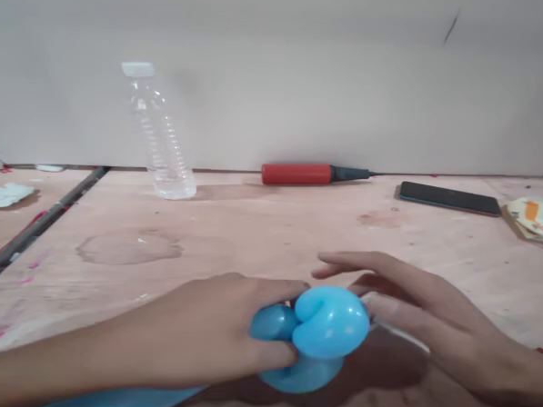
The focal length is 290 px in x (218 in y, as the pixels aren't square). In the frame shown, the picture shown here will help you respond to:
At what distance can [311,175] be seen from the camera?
0.53m

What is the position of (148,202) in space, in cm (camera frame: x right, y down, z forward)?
(-19.1, 0.0, 47.2)

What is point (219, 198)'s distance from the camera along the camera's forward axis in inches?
19.33

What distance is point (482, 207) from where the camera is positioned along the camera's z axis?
49.8 cm

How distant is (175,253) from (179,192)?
0.17 m

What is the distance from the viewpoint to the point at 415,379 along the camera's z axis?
0.21m

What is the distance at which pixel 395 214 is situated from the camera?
0.47 metres

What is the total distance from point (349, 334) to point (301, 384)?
0.221 ft

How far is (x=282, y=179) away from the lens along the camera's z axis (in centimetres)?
53.0

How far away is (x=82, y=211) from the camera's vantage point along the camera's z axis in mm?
441

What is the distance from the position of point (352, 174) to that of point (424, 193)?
0.14 m

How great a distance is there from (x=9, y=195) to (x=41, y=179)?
3.30 inches

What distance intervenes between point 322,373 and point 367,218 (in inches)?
12.63

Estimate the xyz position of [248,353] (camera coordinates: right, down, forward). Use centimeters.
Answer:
(-1.3, 10.7, 14.3)

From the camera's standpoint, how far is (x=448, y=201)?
51.5 cm

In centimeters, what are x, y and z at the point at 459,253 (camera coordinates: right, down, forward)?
(25.2, 8.9, 37.7)

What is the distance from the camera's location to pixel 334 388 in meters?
0.20
